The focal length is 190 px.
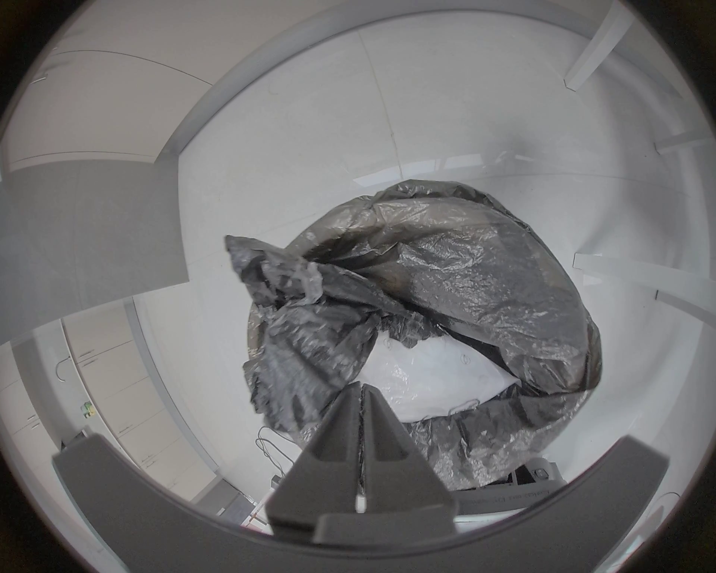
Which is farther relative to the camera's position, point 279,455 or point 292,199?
point 279,455

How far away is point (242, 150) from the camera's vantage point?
38.8 cm

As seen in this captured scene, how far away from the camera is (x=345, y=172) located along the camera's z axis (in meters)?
0.325

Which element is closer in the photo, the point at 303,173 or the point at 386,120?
the point at 386,120

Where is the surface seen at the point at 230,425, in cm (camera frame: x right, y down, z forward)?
(-67.4, 73.3, 77.1)

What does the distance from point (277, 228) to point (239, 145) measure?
11.02 inches

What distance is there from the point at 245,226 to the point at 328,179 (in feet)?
0.811

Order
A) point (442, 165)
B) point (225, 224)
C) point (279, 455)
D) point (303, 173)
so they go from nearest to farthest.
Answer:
point (442, 165), point (303, 173), point (225, 224), point (279, 455)

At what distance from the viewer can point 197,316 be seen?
24.02 inches

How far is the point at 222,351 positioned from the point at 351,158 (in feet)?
2.391

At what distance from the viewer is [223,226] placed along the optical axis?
459mm

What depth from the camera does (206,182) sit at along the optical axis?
1.497 ft

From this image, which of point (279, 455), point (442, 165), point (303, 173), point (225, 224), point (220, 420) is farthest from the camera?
point (220, 420)

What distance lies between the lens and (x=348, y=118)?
0.297 metres

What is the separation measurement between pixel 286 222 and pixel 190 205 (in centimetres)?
46.0

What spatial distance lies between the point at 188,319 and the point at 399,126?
97.8cm

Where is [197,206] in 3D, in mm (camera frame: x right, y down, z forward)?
(-525, -263, 490)

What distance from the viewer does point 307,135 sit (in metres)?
0.330

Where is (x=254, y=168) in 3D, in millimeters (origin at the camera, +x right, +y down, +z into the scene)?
(-250, -288, 388)

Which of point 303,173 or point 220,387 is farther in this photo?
point 220,387

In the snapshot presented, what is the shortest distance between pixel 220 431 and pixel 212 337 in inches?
33.98

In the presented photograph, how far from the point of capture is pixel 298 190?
0.364m

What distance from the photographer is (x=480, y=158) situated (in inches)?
9.68
